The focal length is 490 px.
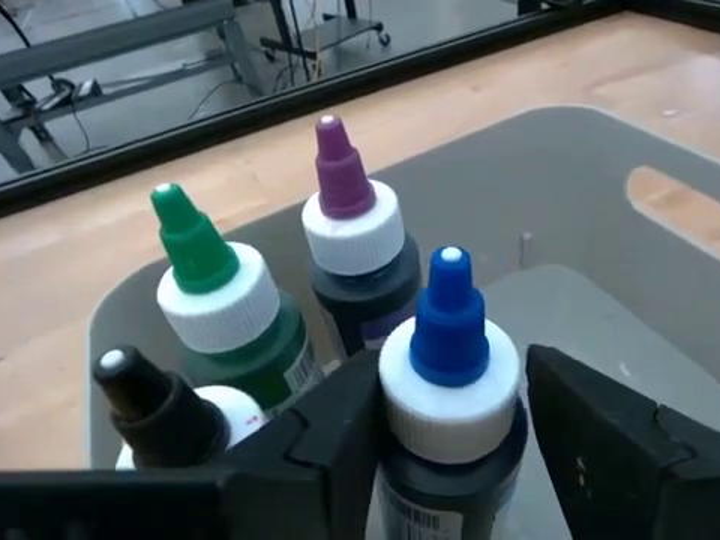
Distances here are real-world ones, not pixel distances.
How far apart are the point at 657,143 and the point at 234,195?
0.271 meters

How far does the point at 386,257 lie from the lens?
13.5cm

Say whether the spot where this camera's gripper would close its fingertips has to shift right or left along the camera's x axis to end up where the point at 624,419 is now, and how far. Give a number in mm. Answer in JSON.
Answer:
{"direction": "right", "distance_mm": 18}

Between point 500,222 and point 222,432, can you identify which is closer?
point 222,432

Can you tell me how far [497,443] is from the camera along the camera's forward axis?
0.288 ft

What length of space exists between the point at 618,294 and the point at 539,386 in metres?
0.136

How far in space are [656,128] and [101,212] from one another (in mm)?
396

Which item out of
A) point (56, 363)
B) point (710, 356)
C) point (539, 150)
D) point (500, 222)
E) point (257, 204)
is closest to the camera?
point (710, 356)

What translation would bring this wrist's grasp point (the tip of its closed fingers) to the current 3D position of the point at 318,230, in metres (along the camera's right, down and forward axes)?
(-0.032, -0.031, 0.024)

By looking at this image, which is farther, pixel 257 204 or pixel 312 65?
pixel 312 65

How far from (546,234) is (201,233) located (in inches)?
6.68

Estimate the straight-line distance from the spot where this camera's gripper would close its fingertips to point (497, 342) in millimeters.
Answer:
19

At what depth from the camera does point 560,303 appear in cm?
21.6

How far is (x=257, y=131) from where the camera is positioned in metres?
0.424

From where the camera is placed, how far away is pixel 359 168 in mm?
127

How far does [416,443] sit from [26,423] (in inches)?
8.79

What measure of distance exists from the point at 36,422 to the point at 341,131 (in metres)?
0.211

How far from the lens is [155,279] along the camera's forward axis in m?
0.164

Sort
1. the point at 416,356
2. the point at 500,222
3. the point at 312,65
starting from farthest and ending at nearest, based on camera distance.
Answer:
the point at 312,65 → the point at 500,222 → the point at 416,356

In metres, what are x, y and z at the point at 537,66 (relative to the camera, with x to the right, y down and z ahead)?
(0.158, -0.180, 0.417)

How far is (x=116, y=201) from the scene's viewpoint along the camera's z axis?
1.247 feet

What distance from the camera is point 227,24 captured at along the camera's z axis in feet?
8.534

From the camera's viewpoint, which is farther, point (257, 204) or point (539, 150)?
point (257, 204)

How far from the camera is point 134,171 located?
0.410 m

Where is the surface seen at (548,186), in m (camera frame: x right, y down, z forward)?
(0.084, -0.037, 0.210)

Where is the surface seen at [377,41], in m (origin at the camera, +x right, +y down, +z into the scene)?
(0.117, -1.467, 3.122)

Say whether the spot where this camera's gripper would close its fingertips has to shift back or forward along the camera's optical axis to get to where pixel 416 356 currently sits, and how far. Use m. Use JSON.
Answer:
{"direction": "back", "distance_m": 0.021}
